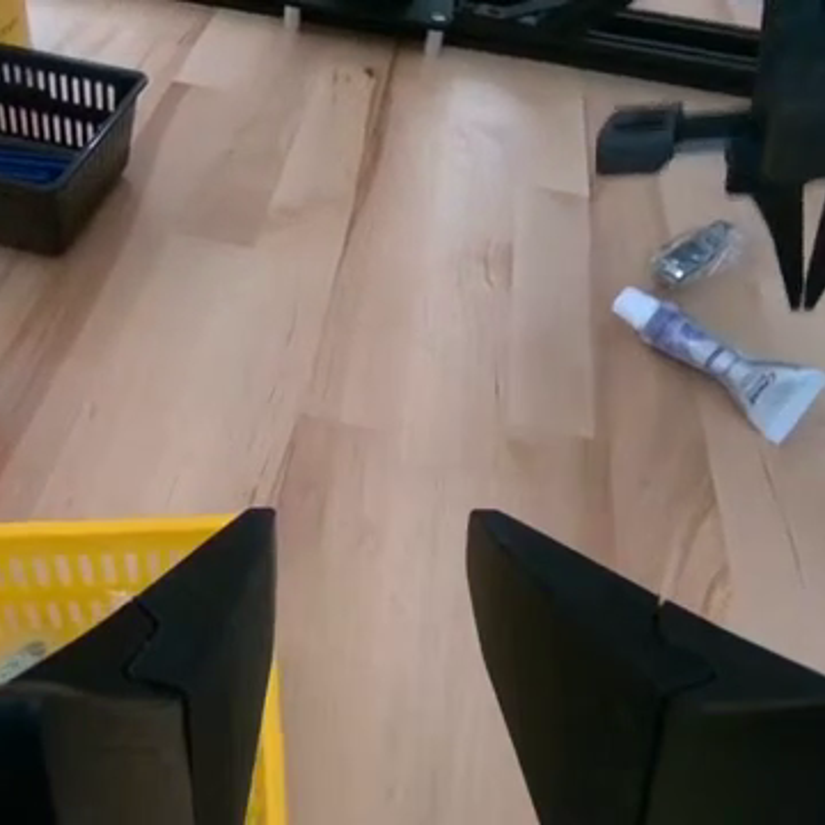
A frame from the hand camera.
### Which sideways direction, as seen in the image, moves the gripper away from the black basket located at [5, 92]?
Right

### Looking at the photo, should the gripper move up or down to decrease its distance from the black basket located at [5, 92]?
Up

